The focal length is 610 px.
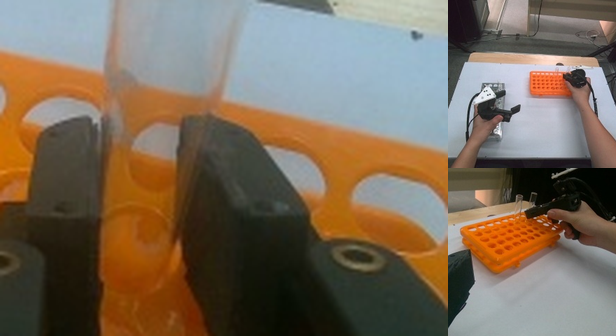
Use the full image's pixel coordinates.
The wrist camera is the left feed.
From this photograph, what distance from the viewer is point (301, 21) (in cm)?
21.9

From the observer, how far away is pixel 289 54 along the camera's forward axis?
209mm

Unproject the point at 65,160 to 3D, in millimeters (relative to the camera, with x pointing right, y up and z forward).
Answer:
(-23, 1, 86)

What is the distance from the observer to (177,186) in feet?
0.276

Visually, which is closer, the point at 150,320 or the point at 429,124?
the point at 150,320

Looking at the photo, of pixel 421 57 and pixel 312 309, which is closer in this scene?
pixel 312 309

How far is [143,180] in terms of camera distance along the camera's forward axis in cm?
8.2

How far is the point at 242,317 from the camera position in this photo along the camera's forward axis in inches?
3.17

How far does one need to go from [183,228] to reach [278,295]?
0.063 ft

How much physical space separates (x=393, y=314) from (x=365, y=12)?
202 mm

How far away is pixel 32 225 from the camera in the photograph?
0.243ft

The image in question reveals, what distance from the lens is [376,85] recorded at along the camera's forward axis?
205 mm

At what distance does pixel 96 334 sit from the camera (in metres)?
0.078

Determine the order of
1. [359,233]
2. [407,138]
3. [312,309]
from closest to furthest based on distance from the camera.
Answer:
[312,309] < [359,233] < [407,138]

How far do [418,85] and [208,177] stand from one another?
0.137m

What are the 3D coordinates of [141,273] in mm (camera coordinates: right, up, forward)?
(-13, -16, 91)
